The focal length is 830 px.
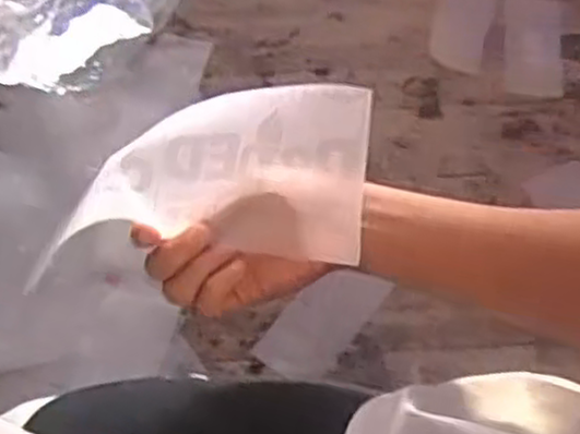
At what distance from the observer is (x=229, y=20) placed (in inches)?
60.52

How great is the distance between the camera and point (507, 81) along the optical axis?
1.453m

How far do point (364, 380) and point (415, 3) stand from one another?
2.433 ft

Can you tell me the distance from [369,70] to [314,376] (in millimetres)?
588

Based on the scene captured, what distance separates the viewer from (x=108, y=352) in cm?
125.3

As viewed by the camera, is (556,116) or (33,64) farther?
(556,116)

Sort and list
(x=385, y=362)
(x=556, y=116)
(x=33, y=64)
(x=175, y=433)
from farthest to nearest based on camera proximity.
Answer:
(x=556, y=116)
(x=385, y=362)
(x=33, y=64)
(x=175, y=433)

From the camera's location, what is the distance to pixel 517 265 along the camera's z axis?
1.633 ft

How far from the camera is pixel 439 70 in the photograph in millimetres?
1470

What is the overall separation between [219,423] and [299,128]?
0.194m

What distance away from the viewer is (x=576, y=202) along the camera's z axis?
1379 mm

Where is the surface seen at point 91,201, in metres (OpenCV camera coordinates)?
(-0.121, -0.010, 0.507)

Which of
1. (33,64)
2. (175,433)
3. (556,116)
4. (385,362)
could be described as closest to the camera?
(175,433)

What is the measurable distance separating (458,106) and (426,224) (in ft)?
3.125

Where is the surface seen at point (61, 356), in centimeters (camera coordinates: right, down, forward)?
(-33.5, 20.5, 122.5)

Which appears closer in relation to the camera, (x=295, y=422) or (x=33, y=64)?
(x=295, y=422)

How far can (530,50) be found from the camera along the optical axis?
4.929 ft

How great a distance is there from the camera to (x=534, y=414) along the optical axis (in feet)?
1.659

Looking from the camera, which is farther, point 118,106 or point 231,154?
point 118,106

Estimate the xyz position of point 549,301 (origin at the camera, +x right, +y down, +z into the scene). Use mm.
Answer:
(159, 52, 500)

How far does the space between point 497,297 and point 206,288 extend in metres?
0.186

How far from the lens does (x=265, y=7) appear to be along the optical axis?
1.548 metres

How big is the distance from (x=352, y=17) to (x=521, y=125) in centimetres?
37.1
